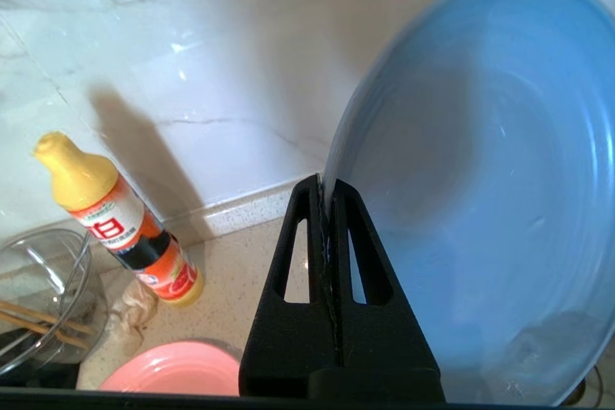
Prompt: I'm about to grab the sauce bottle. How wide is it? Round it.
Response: 2 in

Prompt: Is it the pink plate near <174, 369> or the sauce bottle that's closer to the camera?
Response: the sauce bottle

